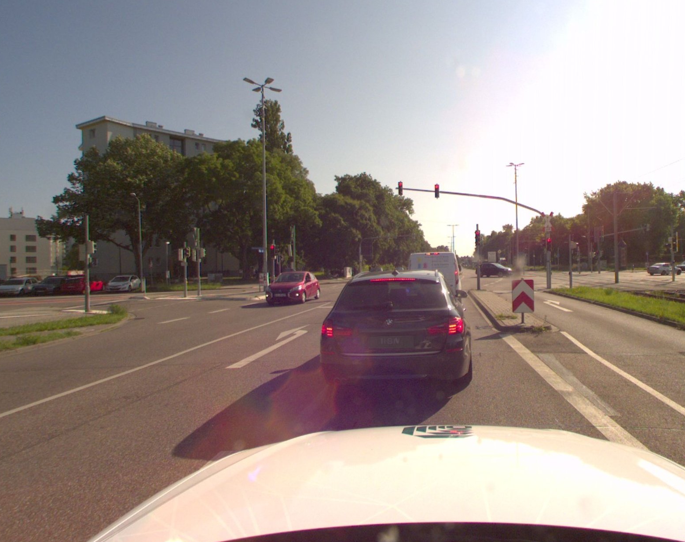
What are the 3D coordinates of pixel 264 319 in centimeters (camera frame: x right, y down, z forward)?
(-225, 150, 1418)

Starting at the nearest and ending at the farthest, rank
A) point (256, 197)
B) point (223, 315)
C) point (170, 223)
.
point (223, 315) → point (256, 197) → point (170, 223)

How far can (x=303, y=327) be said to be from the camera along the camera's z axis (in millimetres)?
11626

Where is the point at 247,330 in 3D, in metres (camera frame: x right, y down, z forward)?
(-2.30, 1.50, 11.79)

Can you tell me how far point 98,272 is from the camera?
69.7 m

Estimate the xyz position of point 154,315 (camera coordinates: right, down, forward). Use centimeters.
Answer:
(-696, 168, 1851)

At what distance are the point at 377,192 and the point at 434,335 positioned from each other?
66177 mm

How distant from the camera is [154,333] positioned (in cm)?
1256

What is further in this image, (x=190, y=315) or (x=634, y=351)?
(x=190, y=315)

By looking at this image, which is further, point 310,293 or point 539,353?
point 310,293

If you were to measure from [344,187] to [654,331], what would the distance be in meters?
59.6

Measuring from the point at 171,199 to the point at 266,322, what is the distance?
52477 mm

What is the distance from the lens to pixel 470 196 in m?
25.7

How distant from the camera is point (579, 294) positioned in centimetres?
1706

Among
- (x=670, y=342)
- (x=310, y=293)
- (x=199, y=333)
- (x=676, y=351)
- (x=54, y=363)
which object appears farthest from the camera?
(x=310, y=293)

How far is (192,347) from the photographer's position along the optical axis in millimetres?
9697

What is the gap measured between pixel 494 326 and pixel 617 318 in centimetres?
390

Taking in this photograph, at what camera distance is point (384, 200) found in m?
66.9

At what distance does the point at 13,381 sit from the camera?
7.64 metres

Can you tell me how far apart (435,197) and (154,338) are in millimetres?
18828

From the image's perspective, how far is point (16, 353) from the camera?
10828mm

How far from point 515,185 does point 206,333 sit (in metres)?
48.6
